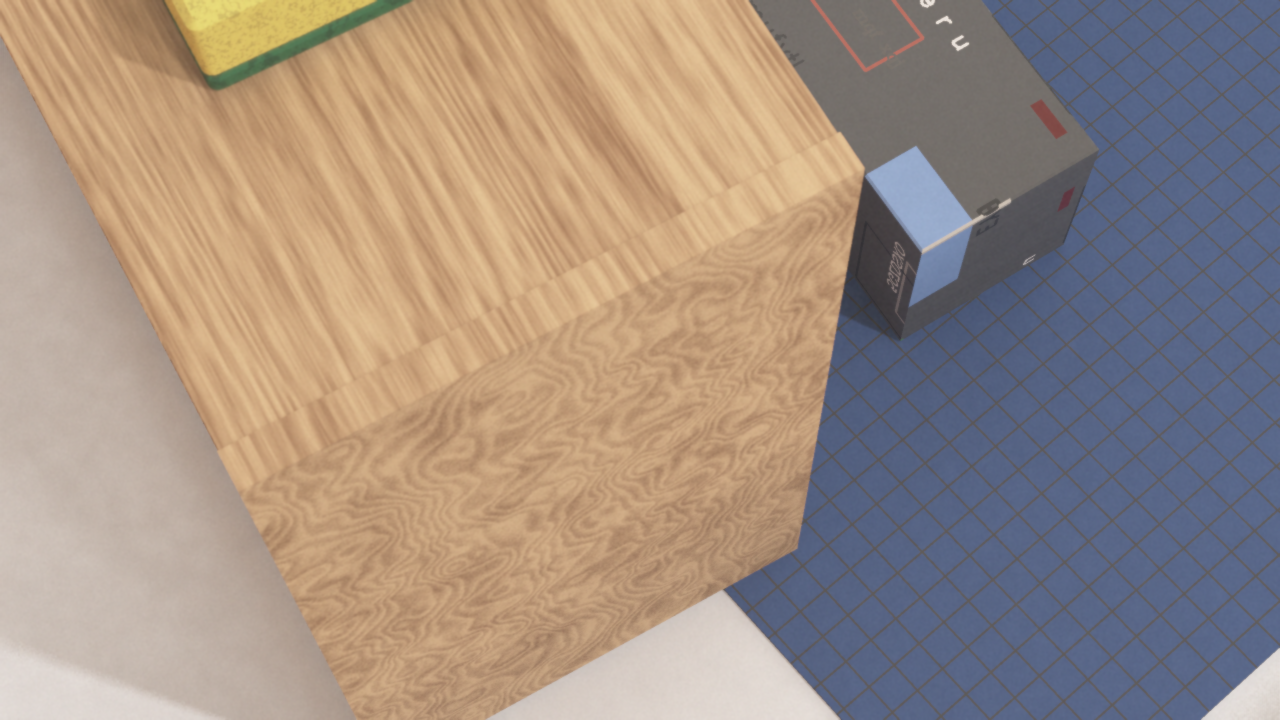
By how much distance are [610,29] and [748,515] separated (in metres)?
0.220

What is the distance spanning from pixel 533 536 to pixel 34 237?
29.4cm

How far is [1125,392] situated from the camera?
79.2 centimetres

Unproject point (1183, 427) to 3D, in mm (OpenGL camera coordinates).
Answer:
(187, -23, -787)

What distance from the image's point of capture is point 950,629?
0.761 meters

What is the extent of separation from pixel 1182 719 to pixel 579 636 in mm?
200

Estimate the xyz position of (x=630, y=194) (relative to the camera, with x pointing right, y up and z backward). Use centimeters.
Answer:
(-0.2, 3.7, -51.3)

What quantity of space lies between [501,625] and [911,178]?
0.201 metres

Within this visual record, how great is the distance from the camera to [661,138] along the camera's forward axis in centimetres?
51.8

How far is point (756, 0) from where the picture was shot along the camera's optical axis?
0.768 metres

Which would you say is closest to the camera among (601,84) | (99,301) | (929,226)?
(601,84)

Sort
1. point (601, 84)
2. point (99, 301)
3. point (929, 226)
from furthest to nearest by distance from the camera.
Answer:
point (99, 301) → point (929, 226) → point (601, 84)

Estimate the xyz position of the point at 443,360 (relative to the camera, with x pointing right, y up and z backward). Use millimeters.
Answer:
(-43, 0, -497)

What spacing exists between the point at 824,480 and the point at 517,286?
0.974 ft

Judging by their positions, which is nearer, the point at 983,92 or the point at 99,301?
the point at 983,92

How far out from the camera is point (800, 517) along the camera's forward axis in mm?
740

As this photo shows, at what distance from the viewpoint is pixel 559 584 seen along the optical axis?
0.665 metres

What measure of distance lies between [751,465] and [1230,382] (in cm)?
21.8

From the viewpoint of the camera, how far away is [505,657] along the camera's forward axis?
700 millimetres

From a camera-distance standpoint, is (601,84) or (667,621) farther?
(667,621)

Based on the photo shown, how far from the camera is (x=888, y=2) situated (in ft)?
2.519

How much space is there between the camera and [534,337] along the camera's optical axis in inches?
19.64
